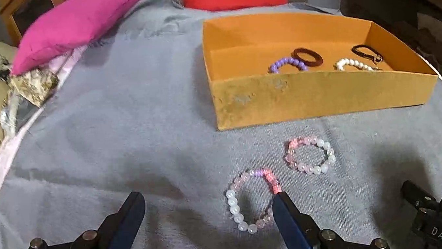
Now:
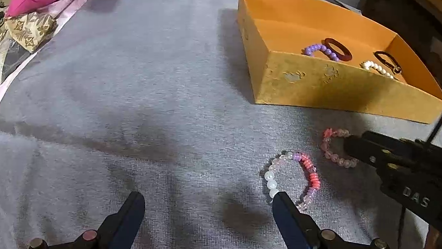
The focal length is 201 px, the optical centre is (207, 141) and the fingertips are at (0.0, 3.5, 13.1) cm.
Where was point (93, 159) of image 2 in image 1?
[90, 195]
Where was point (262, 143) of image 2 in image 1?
[226, 165]
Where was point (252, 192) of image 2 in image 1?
[216, 210]
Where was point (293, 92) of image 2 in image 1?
[250, 112]
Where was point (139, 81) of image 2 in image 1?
[125, 125]
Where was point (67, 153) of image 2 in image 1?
[71, 191]
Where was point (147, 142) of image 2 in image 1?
[131, 177]
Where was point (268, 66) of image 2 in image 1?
[215, 96]
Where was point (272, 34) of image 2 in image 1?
[228, 62]
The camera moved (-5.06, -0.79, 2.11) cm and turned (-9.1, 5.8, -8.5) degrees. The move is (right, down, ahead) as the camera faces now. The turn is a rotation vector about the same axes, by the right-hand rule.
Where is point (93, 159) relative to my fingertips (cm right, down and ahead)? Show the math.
In image 1: (90, 195)
Lens distortion: too large to triangulate
Depth by eye ~ 16.1 cm
Right of the camera ~ -10.3 cm
Down from the camera ~ 1.6 cm
Offset = (right, down, depth) - fingertips = (-10.3, 1.6, 16.1) - (0.0, 3.5, 13.1) = (-10.3, -1.9, 3.0) cm
Between the fingers? no
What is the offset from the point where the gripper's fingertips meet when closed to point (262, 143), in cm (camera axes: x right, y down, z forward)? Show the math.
In image 1: (226, 165)
Lens distortion: small
With the camera's turn undone = (226, 165) rotated by (9.1, -5.8, 8.5) degrees = (204, 134)
Disparity in x = 204 - 262 = -58 px
Pixels from centre = 204 - 207 = -3 px
Depth = (focal length * move right - pixels from centre * move ahead) / disparity = (201 * (-5.06) - (-3) * 2.11) / (-58) = (-1017.06 - (-6.33)) / (-58) = -1010.73 / (-58) = 17.4 cm
Right of the camera = (x - centre x) * depth / focal length = (262 - 207) * 17.4 / 201 = 4.8 cm
Down from the camera = (y - centre y) * depth / focal length = (143 - 141) * 17.4 / 201 = 0.2 cm
Offset = (right, down, depth) - fingertips = (4.8, 0.2, 17.4) - (0.0, 3.5, 13.1) = (4.8, -3.3, 4.3) cm
Between the fingers? no
